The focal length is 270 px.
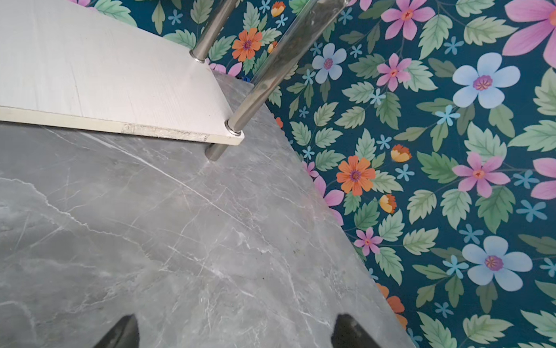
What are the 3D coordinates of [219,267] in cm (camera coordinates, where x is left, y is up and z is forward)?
(7.5, -11.0, 32.6)

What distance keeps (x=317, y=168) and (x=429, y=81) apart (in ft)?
0.950

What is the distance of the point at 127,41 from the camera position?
1.153 feet

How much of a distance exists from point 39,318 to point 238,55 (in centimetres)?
65.3

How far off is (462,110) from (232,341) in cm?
54.6

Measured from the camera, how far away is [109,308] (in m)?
0.218

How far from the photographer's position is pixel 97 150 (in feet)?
0.972

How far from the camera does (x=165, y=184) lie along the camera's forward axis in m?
0.338

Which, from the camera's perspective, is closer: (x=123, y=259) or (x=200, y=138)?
(x=123, y=259)

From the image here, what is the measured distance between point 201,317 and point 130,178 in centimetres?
17.6

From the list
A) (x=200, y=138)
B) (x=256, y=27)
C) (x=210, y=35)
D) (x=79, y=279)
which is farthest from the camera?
(x=256, y=27)

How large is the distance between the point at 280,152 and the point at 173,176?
0.308 m

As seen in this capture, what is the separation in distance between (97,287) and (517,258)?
640 millimetres

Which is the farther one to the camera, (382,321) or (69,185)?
(382,321)

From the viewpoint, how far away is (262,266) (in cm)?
37.8

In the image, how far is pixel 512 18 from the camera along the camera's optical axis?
507 mm

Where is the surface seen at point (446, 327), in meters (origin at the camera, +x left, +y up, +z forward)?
(-0.326, -0.283, 0.573)

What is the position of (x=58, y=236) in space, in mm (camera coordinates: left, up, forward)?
(205, -54, 220)

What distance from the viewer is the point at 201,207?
36.0 centimetres

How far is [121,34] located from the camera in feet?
1.144

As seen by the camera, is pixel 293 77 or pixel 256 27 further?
pixel 293 77

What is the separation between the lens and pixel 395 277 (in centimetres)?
62.4

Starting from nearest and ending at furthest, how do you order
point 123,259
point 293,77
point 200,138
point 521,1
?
point 123,259
point 200,138
point 521,1
point 293,77
